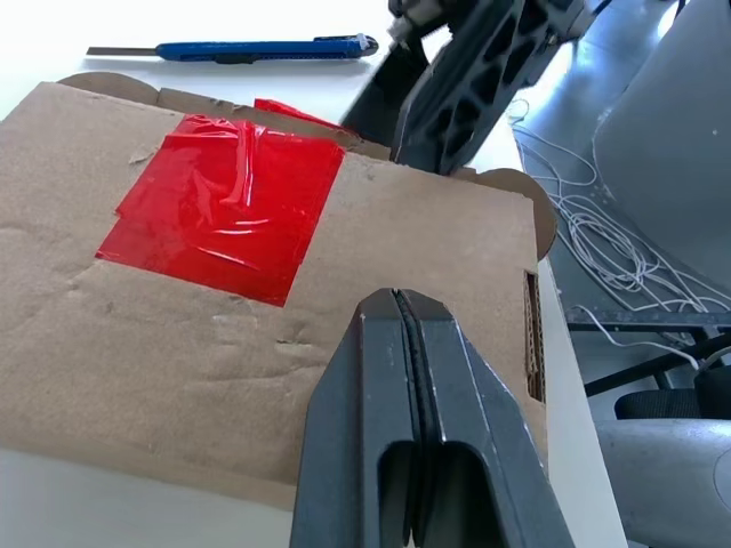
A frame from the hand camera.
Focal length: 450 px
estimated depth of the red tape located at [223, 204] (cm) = 11.7
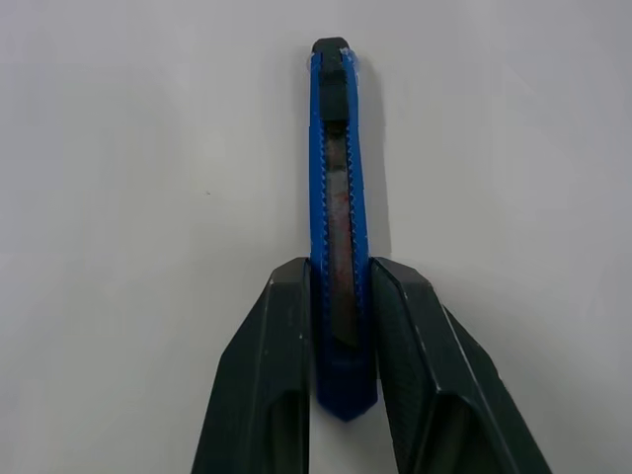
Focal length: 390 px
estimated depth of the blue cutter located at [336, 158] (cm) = 10.4
